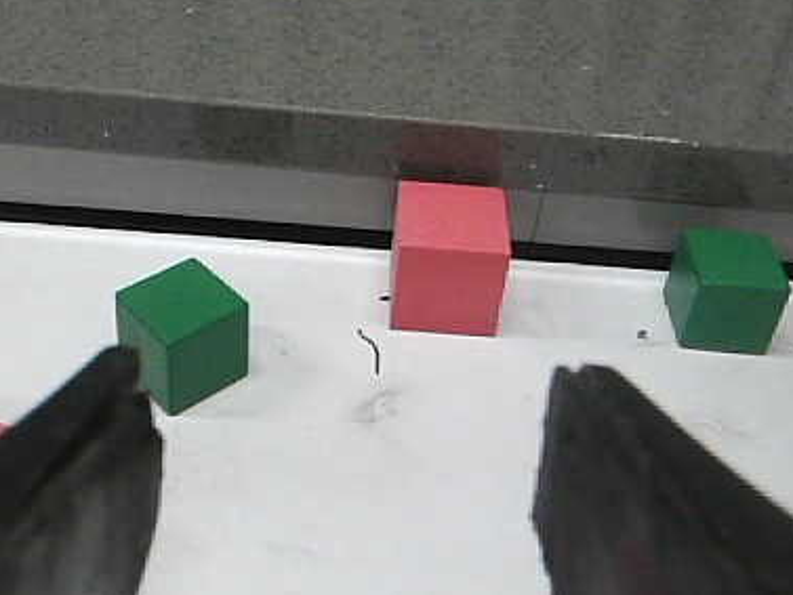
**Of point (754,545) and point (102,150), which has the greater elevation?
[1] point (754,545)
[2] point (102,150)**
[1]

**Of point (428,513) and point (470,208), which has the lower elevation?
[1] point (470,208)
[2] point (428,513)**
[2]

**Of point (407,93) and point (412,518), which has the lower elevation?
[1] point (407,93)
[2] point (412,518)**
[2]

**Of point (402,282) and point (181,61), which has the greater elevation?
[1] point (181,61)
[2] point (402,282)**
[1]

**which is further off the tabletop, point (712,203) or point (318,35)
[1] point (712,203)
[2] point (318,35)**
[2]

